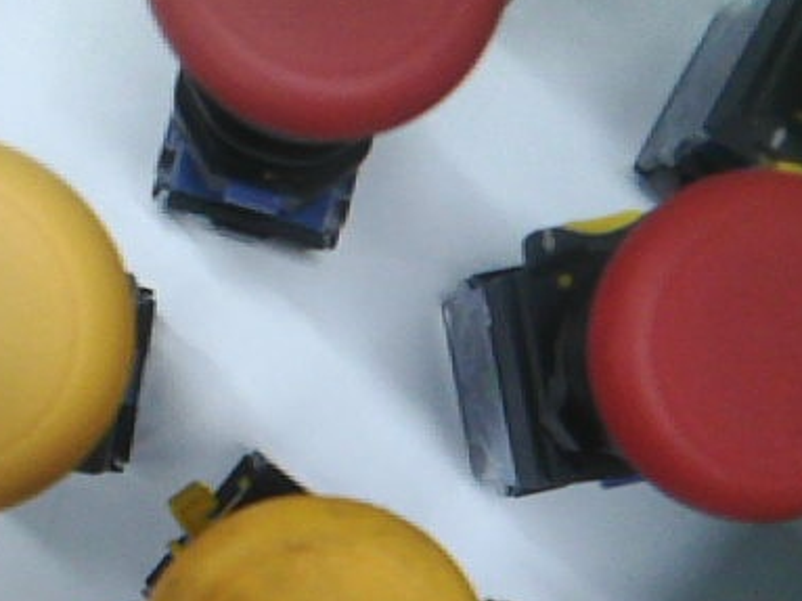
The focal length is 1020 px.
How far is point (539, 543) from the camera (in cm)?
18.6
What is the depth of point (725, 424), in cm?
10.9
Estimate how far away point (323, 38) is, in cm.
10.3
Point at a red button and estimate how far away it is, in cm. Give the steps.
Location: (763, 317)
Edge pixels: (761, 170), (761, 520)
Size in pixels = 520 - 170 = 350 px
Real size ≈ 3.7 cm
Distance from the camera = focal length × real size / size in pixels = 1020 × 3.7 / 350 = 10.8 cm
